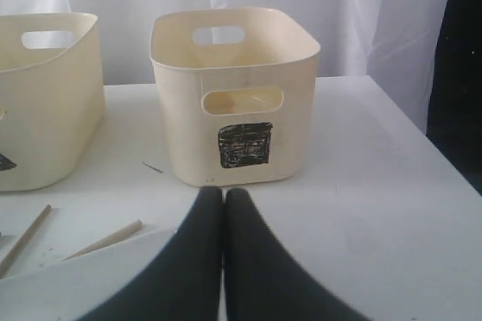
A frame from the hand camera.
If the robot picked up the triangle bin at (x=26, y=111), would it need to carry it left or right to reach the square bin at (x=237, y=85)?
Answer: right
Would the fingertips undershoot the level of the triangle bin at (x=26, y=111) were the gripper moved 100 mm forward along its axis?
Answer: Yes
